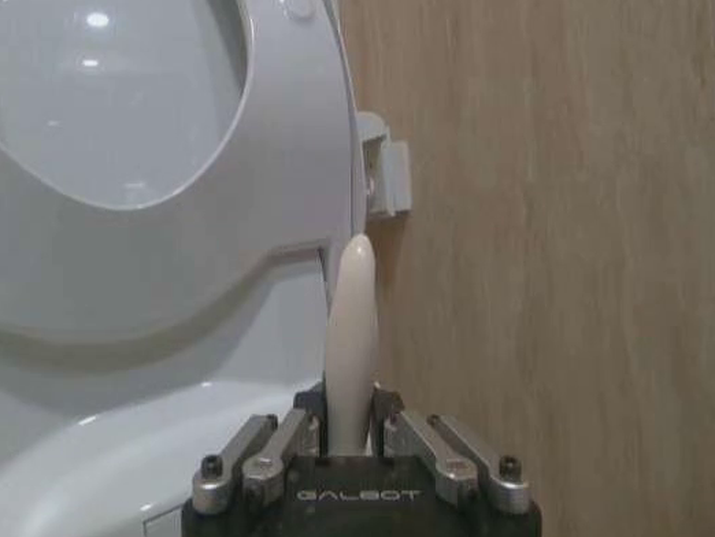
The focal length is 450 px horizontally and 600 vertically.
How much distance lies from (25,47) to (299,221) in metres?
0.232

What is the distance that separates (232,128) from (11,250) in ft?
0.510

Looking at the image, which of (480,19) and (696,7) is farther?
(480,19)

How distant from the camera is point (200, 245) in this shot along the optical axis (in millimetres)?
329

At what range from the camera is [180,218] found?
1.027 ft

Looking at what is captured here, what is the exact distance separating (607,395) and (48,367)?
22.70 inches

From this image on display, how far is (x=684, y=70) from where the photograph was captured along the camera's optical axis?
462 millimetres

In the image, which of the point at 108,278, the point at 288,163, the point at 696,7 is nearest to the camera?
the point at 108,278

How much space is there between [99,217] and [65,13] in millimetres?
156

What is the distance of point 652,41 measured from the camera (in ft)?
1.577

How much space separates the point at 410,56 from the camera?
75.1 centimetres

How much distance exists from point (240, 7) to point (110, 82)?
0.117 m

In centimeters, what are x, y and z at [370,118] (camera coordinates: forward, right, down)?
(74.2, 1.9, -18.8)

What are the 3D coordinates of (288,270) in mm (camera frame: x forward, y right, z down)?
(392, -63, 1)

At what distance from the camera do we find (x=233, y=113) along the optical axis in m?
0.407

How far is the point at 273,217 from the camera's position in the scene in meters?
0.363

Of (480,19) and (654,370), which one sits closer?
(654,370)

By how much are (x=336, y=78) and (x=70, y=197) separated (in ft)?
0.730

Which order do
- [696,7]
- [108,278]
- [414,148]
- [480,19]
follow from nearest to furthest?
[108,278] → [696,7] → [480,19] → [414,148]

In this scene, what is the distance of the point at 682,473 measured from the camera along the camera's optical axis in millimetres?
493

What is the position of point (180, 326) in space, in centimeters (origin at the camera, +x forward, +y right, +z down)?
(35.2, -14.5, 3.5)

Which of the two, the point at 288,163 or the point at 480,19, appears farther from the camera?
the point at 480,19

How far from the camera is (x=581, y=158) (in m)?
0.548
